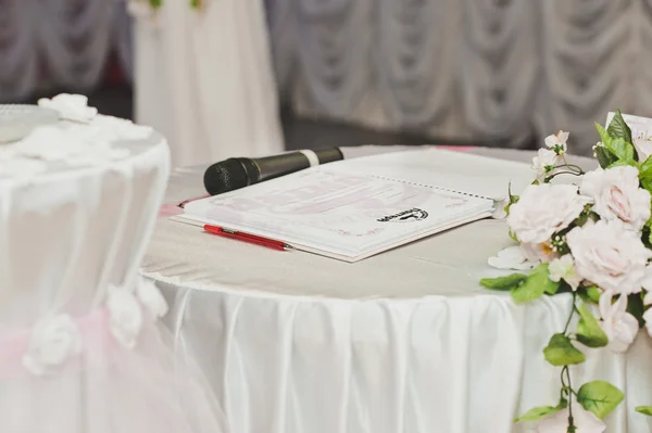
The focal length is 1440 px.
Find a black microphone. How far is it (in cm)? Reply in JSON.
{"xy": [263, 168], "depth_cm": 188.5}
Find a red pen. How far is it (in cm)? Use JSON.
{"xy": [247, 238], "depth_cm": 167.9}
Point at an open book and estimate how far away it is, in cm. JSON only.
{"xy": [367, 201], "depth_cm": 178.1}
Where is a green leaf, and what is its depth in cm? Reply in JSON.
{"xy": [504, 281], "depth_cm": 151.3}
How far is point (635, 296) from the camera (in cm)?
152.6
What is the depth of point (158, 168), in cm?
129.8
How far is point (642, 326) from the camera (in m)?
1.529
